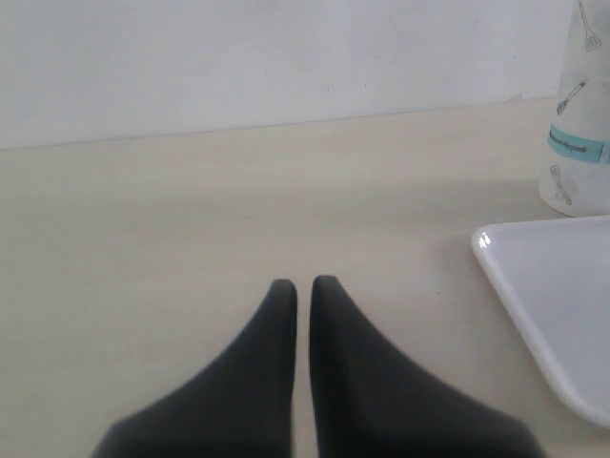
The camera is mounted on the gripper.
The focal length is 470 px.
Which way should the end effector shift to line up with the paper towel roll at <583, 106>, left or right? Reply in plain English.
That's right.

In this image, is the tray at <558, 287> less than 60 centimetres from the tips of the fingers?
yep

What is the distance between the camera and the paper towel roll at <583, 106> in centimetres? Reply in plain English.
Somewhere near 39.3 centimetres.

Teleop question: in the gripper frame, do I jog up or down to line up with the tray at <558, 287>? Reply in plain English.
Move the gripper down.

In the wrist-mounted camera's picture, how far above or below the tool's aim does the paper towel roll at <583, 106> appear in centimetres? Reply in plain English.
Moving 1.3 centimetres up aligns it.

